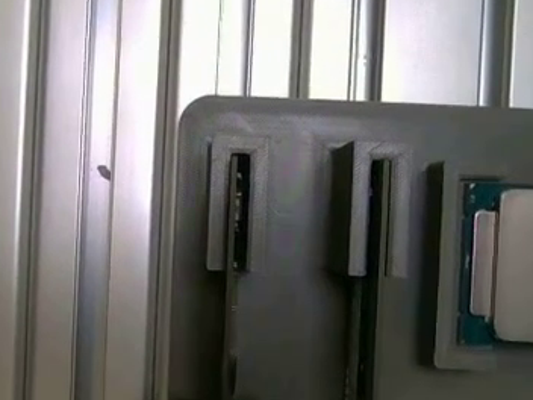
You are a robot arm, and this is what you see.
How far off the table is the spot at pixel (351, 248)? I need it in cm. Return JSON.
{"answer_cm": 3.0}
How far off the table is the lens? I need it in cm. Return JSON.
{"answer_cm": 18.3}
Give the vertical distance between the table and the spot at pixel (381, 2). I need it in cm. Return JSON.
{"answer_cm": 0.0}
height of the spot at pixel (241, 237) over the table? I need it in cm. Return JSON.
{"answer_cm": 2.6}
